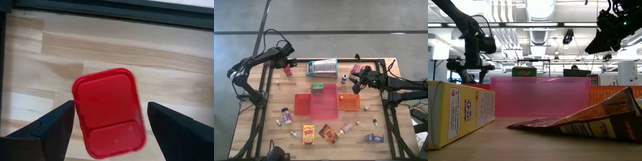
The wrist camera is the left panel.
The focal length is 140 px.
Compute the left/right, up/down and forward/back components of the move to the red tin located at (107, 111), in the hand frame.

The fingertips need to go 3 mm to the left, 1 mm down and 5 mm back.

